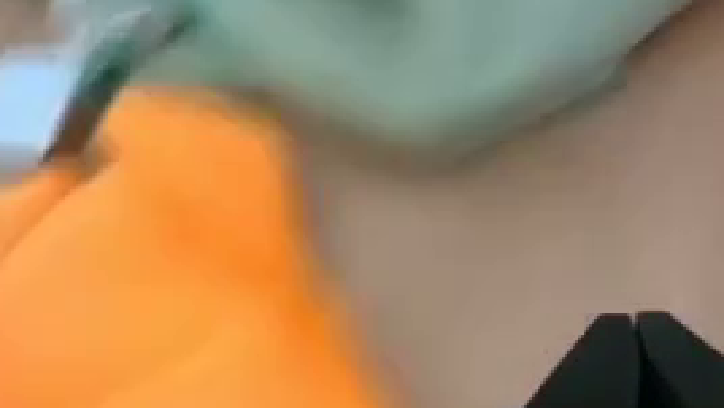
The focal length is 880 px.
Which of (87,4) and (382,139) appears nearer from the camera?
(382,139)

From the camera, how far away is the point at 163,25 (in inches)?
11.39

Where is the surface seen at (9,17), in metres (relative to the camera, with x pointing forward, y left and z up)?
(0.342, 0.122, 0.067)

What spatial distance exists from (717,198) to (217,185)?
0.468 feet

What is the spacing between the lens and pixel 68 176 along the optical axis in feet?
0.900

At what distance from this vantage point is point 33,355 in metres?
0.225

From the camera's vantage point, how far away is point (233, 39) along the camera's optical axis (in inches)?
11.25

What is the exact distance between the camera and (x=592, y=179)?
254mm

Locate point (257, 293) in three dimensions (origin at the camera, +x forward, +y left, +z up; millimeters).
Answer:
(234, 25, -23)

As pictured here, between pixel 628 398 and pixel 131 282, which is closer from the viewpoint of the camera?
pixel 628 398

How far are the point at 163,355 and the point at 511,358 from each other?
8.7cm

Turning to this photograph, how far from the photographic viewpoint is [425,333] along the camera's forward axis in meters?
0.243

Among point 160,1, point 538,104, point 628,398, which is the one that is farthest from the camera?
point 160,1

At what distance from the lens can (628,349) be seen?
8.8 cm

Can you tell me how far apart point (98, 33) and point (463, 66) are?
0.115 metres

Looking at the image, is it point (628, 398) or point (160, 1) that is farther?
point (160, 1)

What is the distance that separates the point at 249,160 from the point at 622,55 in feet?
0.377

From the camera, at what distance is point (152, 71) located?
0.953ft

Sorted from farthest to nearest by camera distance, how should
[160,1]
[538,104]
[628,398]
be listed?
[160,1] > [538,104] > [628,398]

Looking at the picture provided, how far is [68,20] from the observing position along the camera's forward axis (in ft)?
0.966

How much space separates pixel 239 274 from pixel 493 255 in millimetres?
69

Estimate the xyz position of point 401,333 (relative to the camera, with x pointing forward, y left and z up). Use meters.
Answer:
(0.245, -0.012, -0.036)

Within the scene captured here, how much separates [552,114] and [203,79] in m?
0.110
